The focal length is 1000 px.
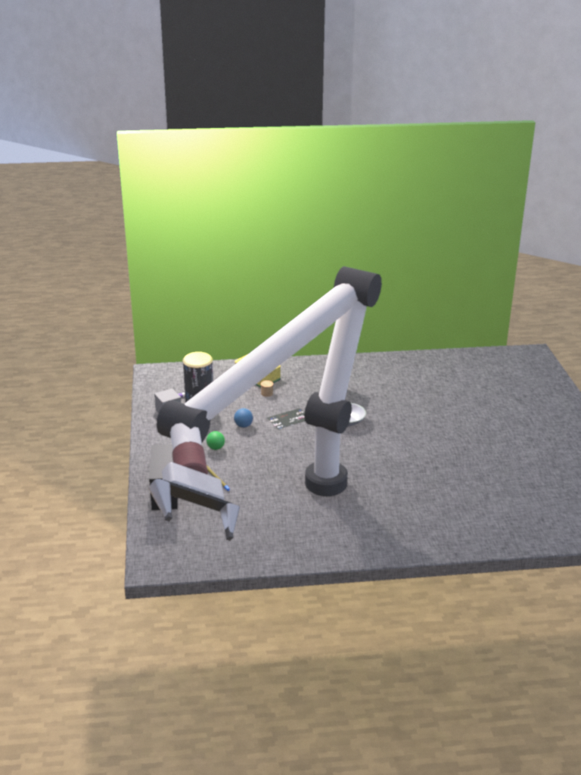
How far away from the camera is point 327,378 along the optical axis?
190.4 cm

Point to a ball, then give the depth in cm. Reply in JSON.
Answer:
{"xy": [215, 440], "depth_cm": 209.7}

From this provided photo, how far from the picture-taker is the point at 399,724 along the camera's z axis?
254.4 cm

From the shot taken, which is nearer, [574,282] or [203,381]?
[203,381]

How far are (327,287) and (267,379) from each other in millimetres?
497

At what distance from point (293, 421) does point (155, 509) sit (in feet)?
1.378

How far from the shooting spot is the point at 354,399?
230.3 centimetres

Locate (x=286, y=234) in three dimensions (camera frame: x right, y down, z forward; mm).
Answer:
(-11, -406, 2646)

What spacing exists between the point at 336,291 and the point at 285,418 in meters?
0.453

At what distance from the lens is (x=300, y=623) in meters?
2.856

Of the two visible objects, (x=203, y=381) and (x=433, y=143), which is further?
(x=433, y=143)

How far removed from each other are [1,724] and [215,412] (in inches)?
50.13

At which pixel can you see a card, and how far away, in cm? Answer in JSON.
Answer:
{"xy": [287, 418], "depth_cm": 222.9}

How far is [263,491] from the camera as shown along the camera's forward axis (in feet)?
6.547

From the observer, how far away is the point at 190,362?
220.2 centimetres

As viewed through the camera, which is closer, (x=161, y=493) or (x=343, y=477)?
(x=161, y=493)

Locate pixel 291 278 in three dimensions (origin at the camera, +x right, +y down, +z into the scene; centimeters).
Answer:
(0.3, -29.7, 271.2)

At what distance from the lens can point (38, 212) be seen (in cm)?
568.7

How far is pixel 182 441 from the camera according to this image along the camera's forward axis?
1.692 m
